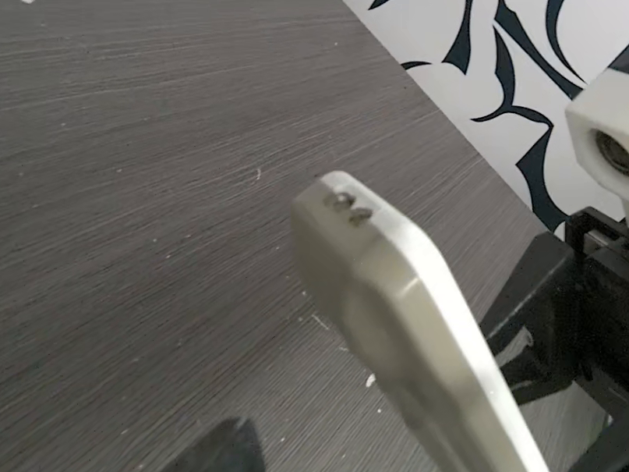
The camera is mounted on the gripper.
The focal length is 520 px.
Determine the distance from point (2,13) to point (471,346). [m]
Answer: Somewhere around 0.479 m.
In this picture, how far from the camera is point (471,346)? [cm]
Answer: I'd say 11.0 cm.
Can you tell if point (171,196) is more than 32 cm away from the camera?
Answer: Yes.
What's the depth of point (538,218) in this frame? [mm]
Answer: It's roughly 746 mm from the lens.
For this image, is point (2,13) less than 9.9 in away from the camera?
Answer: No.
